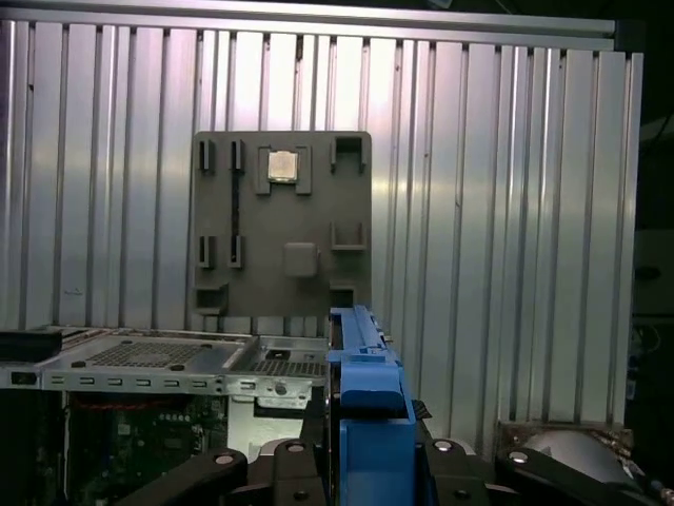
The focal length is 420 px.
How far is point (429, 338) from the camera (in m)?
0.502
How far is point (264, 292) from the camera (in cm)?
49.1
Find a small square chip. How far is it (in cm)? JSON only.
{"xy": [281, 164], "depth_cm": 47.6}
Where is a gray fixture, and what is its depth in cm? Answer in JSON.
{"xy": [279, 226], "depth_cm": 48.9}
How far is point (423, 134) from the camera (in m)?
0.500
